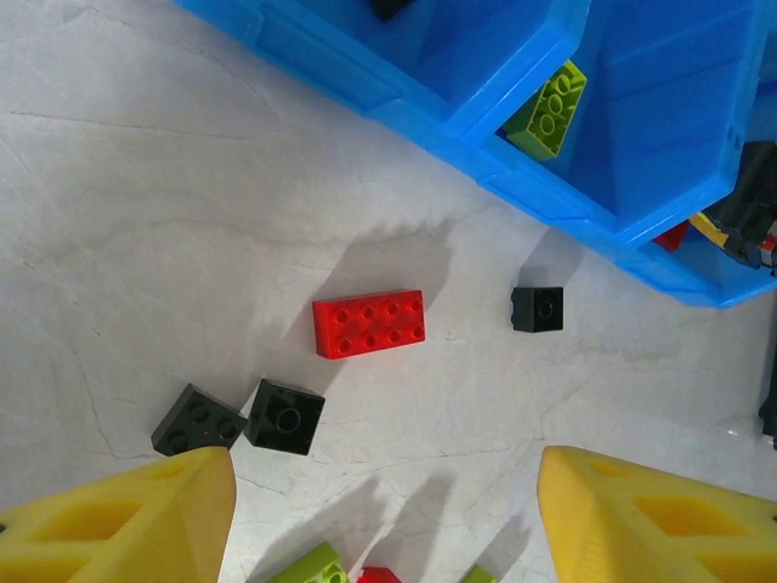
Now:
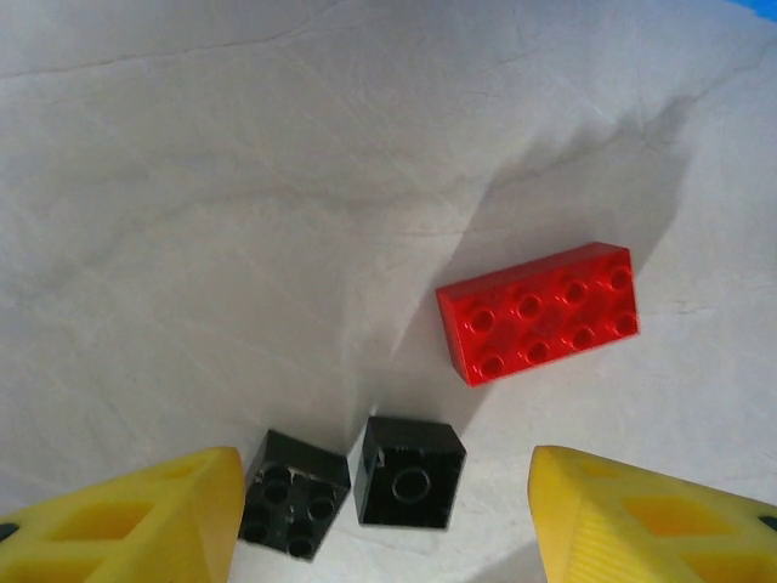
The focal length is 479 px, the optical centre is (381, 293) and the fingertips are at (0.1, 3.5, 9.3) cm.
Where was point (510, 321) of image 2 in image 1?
[356, 321]
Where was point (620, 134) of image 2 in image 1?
[419, 231]
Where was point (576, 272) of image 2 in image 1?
[393, 298]
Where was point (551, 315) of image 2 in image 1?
[379, 320]
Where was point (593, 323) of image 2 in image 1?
[401, 329]
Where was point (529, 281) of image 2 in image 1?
[368, 299]
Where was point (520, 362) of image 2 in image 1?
[360, 346]
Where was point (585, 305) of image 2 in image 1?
[397, 317]
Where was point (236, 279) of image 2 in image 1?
[188, 274]
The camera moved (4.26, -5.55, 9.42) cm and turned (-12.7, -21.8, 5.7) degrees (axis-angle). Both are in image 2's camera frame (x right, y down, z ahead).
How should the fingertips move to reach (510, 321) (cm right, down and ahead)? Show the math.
Match in image 1: (356, 321)
Lens distortion: small
Without the rotation = (356, 321) rotated by (12.7, 21.8, -5.7) degrees = (543, 204)
Parallax in y = 204 - 321 = -117 px
Pixels from centre = 204 - 293 = -89 px
Depth = (focal length * move down - pixels from centre * move ahead) / parallax = (479 * (-5.55) - (-89) * 9.42) / (-117) = (-2658.45 - (-838.38)) / (-117) = -1820.07 / (-117) = 15.6 cm
Right of the camera = (x - centre x) * depth / focal length = (510 - 381) * 15.6 / 479 = 4.2 cm
Down from the camera = (y - centre y) * depth / focal length = (321 - 293) * 15.6 / 479 = 0.9 cm
From the fingertips = (right, down, depth) - fingertips = (4.2, 0.9, 15.6) - (0.1, 3.5, 9.3) = (4.1, -2.6, 6.3) cm
Would the fingertips close on that exact spot? no
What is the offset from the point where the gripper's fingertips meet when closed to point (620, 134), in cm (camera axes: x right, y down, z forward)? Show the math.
Match in image 1: (419, 231)
Lens distortion: small
Without the rotation = (419, 231) rotated by (12.7, 21.8, -5.7) degrees = (614, 88)
Parallax in y = 88 - 134 = -46 px
Pixels from centre = 88 - 293 = -205 px
Depth = (focal length * move down - pixels from centre * move ahead) / parallax = (479 * (-5.55) - (-205) * 9.42) / (-46) = (-2658.45 - (-1931.1)) / (-46) = -727.35 / (-46) = 15.8 cm
Right of the camera ≈ 8.0 cm
Down from the camera ≈ -5.3 cm
From the fingertips = (right, down, depth) - fingertips = (8.0, -5.3, 15.8) - (0.1, 3.5, 9.3) = (7.9, -8.8, 6.5) cm
Would the fingertips close on that exact spot? no
